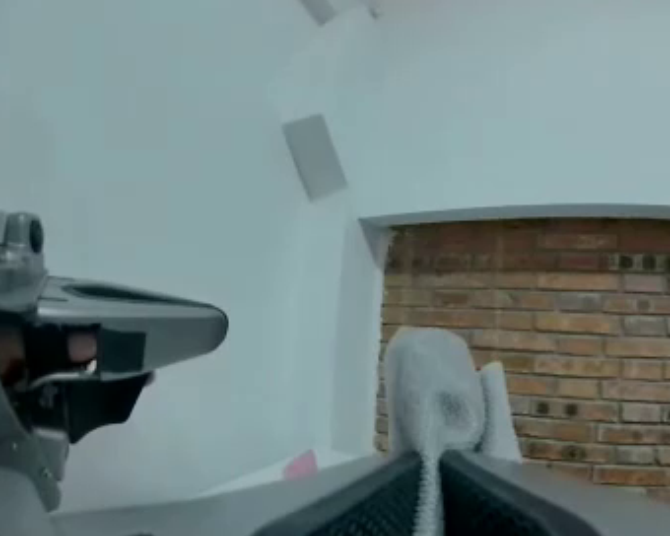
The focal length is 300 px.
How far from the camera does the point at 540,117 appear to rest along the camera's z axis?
0.616m

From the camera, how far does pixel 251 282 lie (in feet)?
2.522

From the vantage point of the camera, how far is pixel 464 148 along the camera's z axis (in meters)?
0.728

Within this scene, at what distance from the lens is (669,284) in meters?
0.445

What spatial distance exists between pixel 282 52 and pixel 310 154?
13.53 inches

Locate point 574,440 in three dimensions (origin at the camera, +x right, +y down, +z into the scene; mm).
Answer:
(583, 441, 509)

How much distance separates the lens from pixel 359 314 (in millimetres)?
874

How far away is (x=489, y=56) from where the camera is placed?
2.441ft

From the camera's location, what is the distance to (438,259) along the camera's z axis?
0.863 meters

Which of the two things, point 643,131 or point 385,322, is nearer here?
point 643,131

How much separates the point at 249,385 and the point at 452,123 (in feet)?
2.892

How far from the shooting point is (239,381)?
708 millimetres

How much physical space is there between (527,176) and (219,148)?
73.1cm

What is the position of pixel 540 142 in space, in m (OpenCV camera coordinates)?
(0.488, -0.336, 0.605)

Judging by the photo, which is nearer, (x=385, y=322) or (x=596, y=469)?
(x=596, y=469)

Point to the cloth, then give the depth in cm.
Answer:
(424, 454), 9.1 cm

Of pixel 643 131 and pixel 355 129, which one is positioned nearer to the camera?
pixel 643 131

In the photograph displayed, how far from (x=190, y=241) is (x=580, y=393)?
0.988 metres
